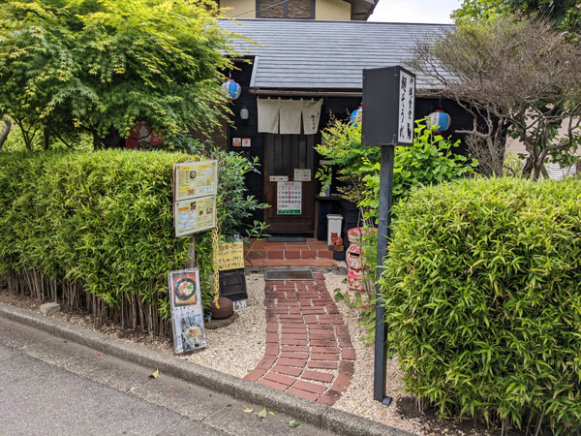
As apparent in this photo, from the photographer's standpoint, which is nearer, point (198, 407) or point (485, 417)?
point (485, 417)

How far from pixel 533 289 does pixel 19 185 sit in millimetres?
5465

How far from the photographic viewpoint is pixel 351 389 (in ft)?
11.2

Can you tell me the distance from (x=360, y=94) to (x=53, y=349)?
234 inches

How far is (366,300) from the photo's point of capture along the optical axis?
481 cm

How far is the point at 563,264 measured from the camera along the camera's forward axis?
2.39 m

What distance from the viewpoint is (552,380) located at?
2498 mm

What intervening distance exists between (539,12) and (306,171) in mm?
5287

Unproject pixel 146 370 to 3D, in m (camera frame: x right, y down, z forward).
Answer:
(-1.34, 1.42, 3.87)

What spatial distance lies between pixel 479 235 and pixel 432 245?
291 millimetres

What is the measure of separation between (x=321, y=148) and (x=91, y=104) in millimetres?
3045

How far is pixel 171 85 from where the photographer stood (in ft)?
17.5

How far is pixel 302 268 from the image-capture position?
667cm

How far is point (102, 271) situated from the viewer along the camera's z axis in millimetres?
4375

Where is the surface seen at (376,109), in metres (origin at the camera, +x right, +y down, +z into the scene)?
(0.63, -0.79, 3.05)

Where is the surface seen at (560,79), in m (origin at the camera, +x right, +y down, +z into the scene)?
(3.14, -1.61, 4.84)

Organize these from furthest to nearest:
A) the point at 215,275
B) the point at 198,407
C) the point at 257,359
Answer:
the point at 215,275 → the point at 257,359 → the point at 198,407

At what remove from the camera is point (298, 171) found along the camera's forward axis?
857 cm

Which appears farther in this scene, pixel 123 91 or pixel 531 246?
pixel 123 91

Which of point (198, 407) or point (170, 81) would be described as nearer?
point (198, 407)

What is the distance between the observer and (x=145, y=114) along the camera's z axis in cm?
502

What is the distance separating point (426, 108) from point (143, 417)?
7062mm

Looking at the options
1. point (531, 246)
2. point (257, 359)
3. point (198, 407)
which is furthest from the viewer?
point (257, 359)
